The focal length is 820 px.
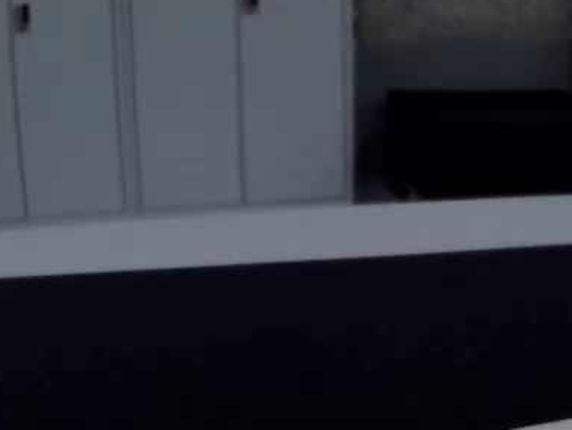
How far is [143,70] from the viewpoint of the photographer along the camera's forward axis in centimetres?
343.0

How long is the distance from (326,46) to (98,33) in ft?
3.251

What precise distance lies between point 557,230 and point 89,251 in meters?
0.599

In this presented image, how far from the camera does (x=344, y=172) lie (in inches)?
144.03

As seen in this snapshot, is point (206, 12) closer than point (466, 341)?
No

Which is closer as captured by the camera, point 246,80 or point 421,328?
point 421,328

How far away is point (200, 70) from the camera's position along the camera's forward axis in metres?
3.458

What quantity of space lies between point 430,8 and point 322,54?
867 millimetres

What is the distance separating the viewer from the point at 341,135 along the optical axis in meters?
3.607

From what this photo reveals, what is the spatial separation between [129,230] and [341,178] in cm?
263.9

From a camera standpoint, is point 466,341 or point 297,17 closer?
point 466,341

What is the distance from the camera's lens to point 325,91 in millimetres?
3542

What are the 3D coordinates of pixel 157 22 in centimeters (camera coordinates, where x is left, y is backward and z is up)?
(54.8, -337.8, 82.8)

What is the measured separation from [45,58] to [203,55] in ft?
2.295

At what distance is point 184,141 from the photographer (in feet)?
11.634

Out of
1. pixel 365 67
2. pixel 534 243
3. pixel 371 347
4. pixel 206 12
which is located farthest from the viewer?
pixel 365 67

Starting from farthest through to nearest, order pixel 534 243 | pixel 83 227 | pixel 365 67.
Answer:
pixel 365 67
pixel 83 227
pixel 534 243

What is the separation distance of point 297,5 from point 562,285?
9.170ft

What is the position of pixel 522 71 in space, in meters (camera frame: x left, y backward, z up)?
(-1.261, -4.161, 0.780)

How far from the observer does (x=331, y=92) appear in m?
3.544

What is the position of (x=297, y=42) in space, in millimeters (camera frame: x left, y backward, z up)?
(-47, -3466, 749)

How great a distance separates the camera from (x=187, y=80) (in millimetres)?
3466

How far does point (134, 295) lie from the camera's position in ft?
2.650
